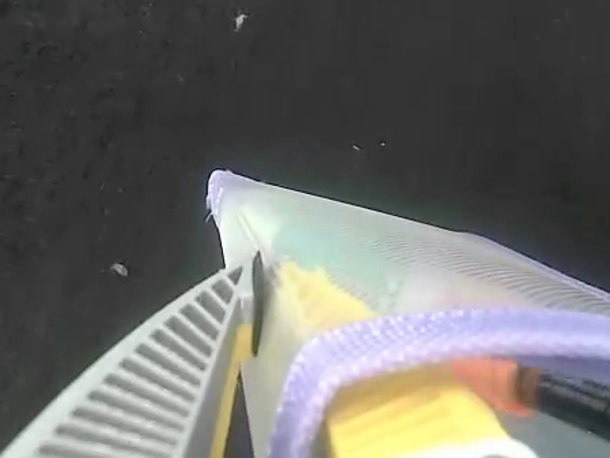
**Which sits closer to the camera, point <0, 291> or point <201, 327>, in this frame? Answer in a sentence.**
Of point <0, 291> and point <201, 327>, nearest the camera position is point <201, 327>.

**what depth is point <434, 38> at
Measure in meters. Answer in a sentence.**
Point <434, 38> sits 0.264 m from the camera.

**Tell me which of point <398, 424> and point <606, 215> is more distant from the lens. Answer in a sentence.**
Comparing point <398, 424> with point <606, 215>, the object at greater depth is point <606, 215>.

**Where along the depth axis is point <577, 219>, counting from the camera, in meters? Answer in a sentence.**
The image puts point <577, 219> at a depth of 0.274 m.

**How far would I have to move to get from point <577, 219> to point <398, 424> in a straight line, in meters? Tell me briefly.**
Straight-line distance, point <577, 219> to point <398, 424>: 0.216 m.

